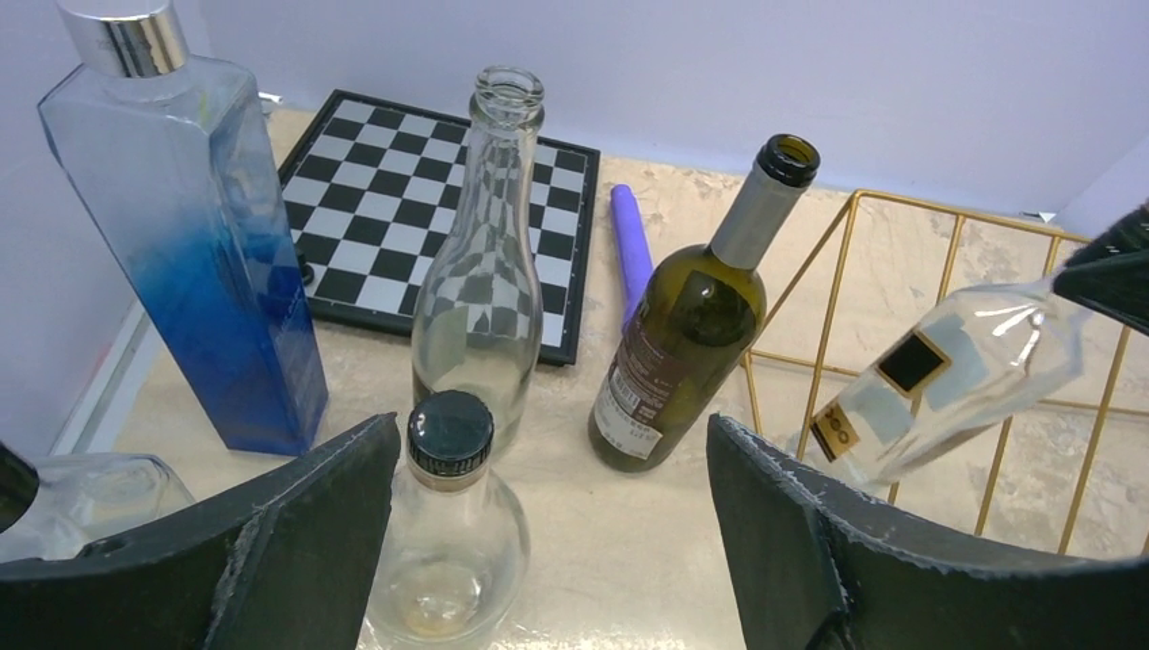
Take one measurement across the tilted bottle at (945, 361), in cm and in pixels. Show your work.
Physical span ≈ 7.4 cm
Edge pixels: (921, 318), (984, 430)
Span in the image = sqrt((984 - 921)^2 + (430 - 318)^2) = 129 px
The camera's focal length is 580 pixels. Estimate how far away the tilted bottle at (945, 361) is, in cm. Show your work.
Depth = focal length * physical span / span in the image = 580 * 7.4 / 129 = 33.3 cm
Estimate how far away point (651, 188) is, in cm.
71.0
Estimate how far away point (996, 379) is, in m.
0.31
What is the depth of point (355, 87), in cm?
67.6
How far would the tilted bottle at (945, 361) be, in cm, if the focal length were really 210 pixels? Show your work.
Depth = focal length * physical span / span in the image = 210 * 7.4 / 129 = 12.0 cm
